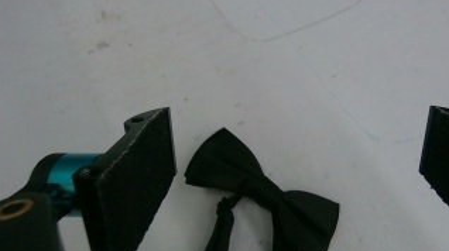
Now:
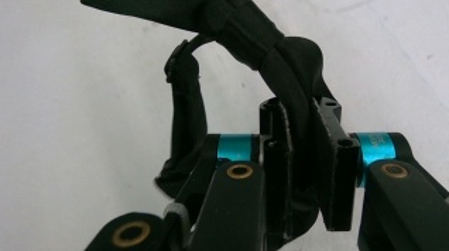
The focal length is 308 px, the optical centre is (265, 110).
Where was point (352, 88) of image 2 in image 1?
[277, 100]
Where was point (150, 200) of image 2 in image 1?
hidden
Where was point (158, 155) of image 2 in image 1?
hidden
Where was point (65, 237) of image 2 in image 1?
out of view
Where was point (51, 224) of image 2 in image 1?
out of view
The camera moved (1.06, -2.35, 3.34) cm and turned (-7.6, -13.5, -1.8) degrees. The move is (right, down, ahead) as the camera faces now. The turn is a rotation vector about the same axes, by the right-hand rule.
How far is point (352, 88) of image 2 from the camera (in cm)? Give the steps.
Same point in image 1: (277, 100)
Lens distortion: small
With the camera's turn undone = (277, 100) rotated by (7.6, 13.5, 1.8) degrees = (354, 59)
Parallax in y = 59 - 88 = -29 px
Pixels from centre = 59 - 110 = -51 px
Depth = (focal length * move down - pixels from centre * move ahead) / parallax = (308 * (-2.35) - (-51) * 3.34) / (-29) = (-723.8 - (-170.34)) / (-29) = -553.46 / (-29) = 19.1 cm
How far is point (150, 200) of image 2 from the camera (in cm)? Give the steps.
Same point in image 1: hidden, so can't triangulate
Estimated depth ≈ 17.8 cm
